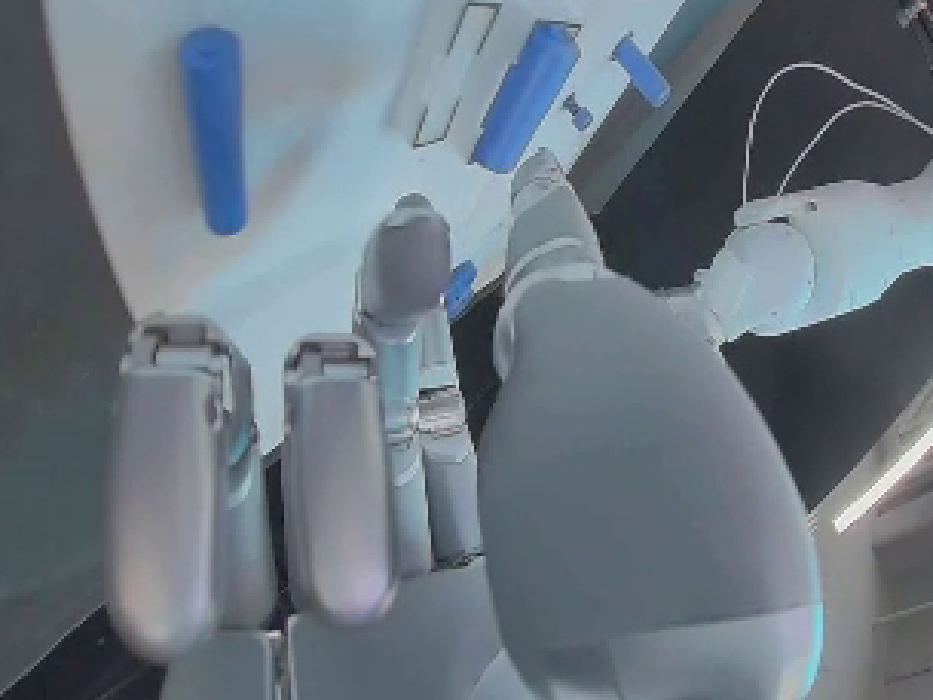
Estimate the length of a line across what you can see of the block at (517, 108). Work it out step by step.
True size ≈ 6.3 cm
Endpoints: (485, 167), (565, 26)
Size in pixels = √((565 − 485)² + (167 − 26)²) = 162 px
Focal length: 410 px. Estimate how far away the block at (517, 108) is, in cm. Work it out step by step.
Distance from the camera = focal length × true size ÷ size in pixels = 410 × 6.3 ÷ 162 = 15.9 cm
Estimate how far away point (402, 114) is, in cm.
15.6
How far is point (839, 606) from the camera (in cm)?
156.0
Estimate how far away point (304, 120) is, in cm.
12.3
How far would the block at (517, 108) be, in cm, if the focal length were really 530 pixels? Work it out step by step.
Distance from the camera = focal length × true size ÷ size in pixels = 530 × 6.3 ÷ 162 = 20.6 cm
